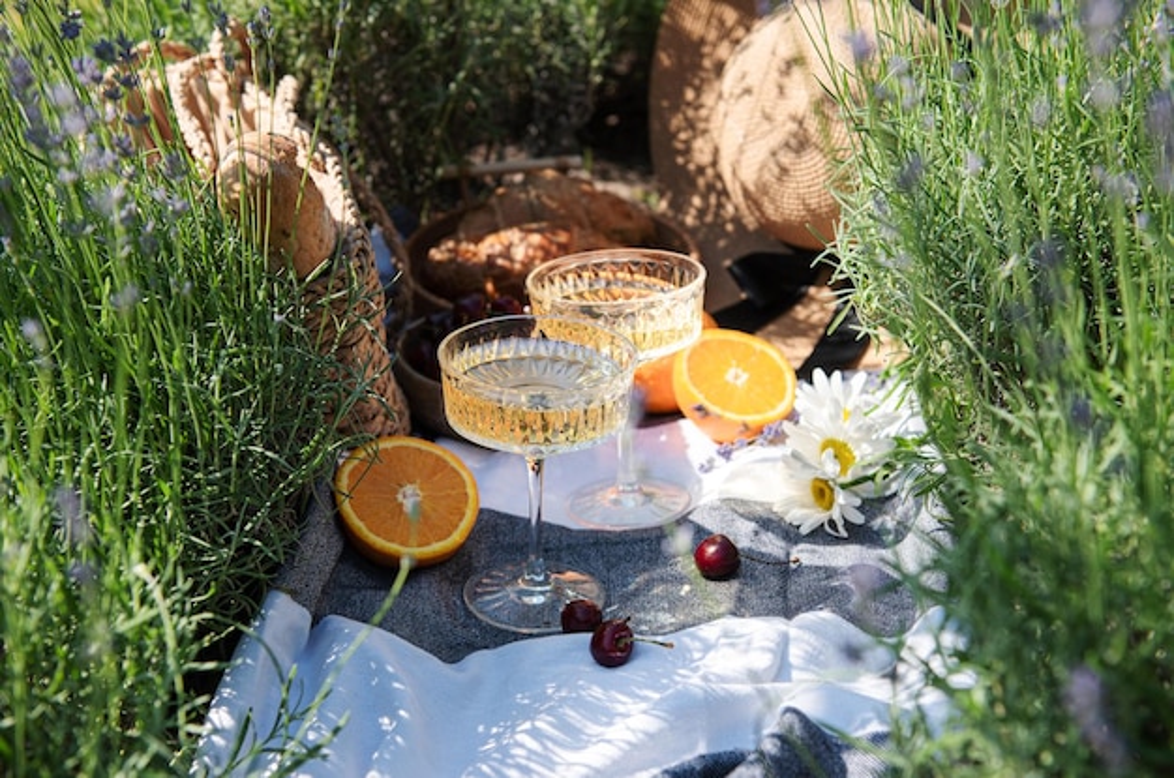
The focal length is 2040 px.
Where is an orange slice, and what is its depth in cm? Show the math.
Pixel: (406, 501)
Endpoints: (334, 480), (475, 520)
Size in the image = √((475 - 334)² + (520 - 480)²) = 147 px
Physical size ≈ 7.7 cm
Distance = focal length · physical size / size in the image = 2040 · 7.7 / 147 = 106.9 cm
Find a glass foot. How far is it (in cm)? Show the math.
Pixel: (529, 598)
Endpoints: (466, 602), (604, 593)
Size in the image = √((604 - 466)² + (602 - 593)²) = 138 px
Physical size ≈ 7.1 cm
Distance = focal length · physical size / size in the image = 2040 · 7.1 / 138 = 105.0 cm
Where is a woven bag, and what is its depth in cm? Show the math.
Pixel: (319, 165)
Endpoints: (184, 49), (406, 432)
Size in the image = √((406 - 184)² + (432 - 49)²) = 443 px
Physical size ≈ 23.8 cm
Distance = focal length · physical size / size in the image = 2040 · 23.8 / 443 = 109.6 cm
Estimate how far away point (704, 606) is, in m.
1.029
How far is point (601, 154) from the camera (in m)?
1.785
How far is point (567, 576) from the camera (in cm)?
106.7
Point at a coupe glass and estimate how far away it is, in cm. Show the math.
Pixel: (535, 420)
Endpoints: (527, 630), (539, 315)
Size in the image = √((539 - 527)² + (630 - 315)²) = 315 px
Physical size ≈ 16.0 cm
Distance = focal length · physical size / size in the image = 2040 · 16.0 / 315 = 103.6 cm
